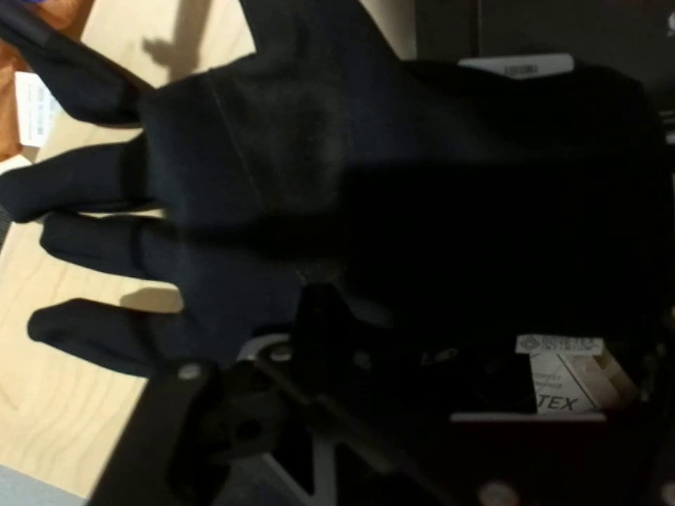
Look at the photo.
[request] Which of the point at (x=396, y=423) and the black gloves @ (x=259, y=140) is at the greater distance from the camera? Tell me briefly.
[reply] Looks like the black gloves @ (x=259, y=140).
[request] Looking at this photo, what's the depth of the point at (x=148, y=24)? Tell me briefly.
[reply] About 0.175 metres from the camera.
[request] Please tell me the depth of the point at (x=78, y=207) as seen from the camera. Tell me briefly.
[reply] Somewhere near 0.189 metres.
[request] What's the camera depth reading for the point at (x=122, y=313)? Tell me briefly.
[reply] Close to 0.171 metres.
